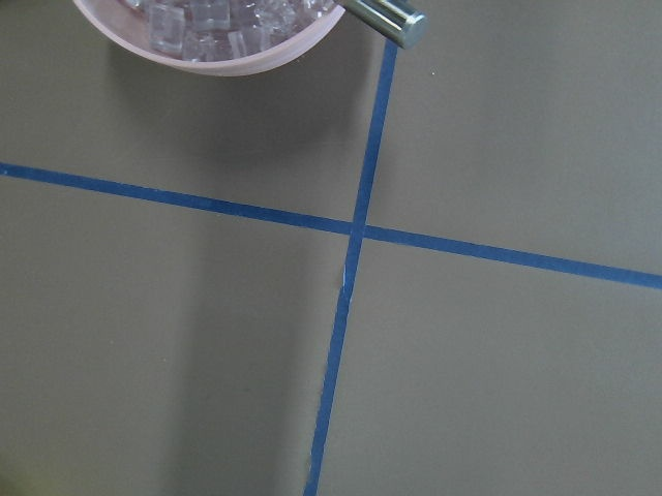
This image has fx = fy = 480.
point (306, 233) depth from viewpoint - 37.2 centimetres
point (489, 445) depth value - 36.8 centimetres
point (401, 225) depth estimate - 36.7 centimetres
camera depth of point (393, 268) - 36.8 centimetres
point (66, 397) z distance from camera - 39.1 centimetres
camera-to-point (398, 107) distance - 36.4 centimetres
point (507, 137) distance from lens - 35.9 centimetres
